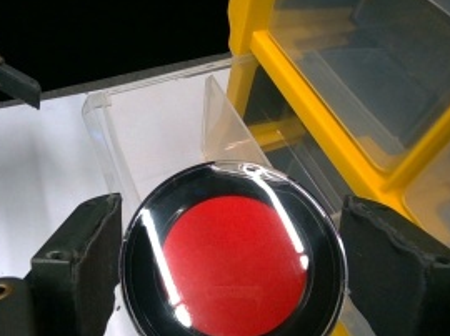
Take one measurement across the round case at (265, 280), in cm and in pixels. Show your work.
Physical span ≈ 5.0 cm
Endpoints: (124, 245), (342, 299)
Apparent span = √((342 − 124)² + (299 − 245)²) = 225 px
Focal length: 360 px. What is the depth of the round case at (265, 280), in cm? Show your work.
Depth = focal length × physical span / apparent span = 360 × 5.0 / 225 = 8.0 cm
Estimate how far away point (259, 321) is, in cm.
7.8
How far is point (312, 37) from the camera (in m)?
0.176
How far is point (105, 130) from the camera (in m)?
0.190
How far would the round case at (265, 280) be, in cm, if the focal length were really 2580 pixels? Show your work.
Depth = focal length × physical span / apparent span = 2580 × 5.0 / 225 = 57.3 cm
